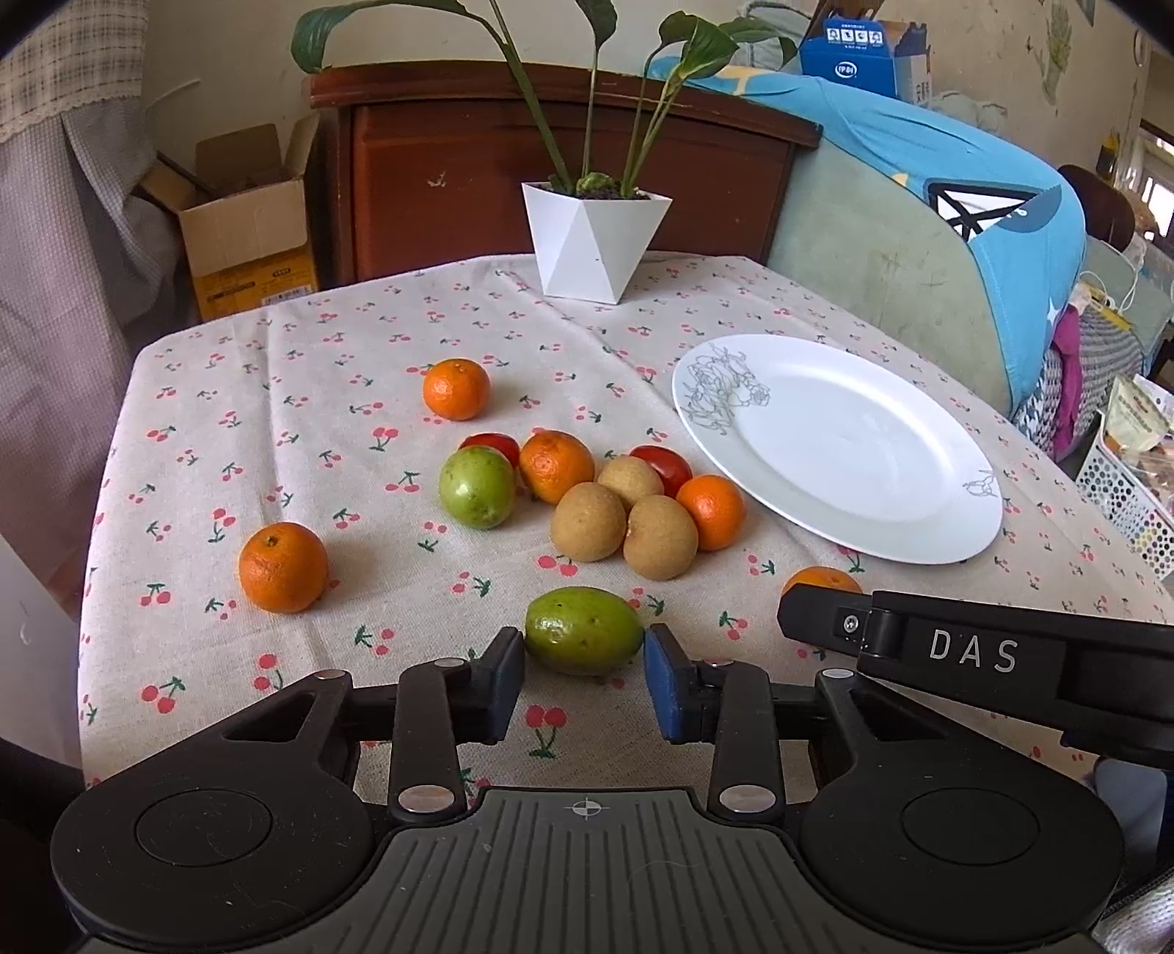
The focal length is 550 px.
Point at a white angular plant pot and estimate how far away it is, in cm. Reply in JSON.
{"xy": [595, 243], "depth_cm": 35.3}
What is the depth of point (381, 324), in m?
0.333
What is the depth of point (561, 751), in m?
0.150
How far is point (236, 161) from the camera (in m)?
0.511
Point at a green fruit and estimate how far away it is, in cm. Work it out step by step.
Position in the image: (584, 630)
Edges: (583, 586), (583, 676)
Span in pixels = 676 - 586 = 90 px
Physical span ≈ 2.7 cm
Distance = focal length × physical span / span in pixels = 550 × 2.7 / 90 = 16.5 cm
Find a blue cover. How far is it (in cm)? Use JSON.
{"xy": [963, 224], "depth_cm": 35.8}
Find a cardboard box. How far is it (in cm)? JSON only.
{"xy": [250, 228], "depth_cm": 38.6}
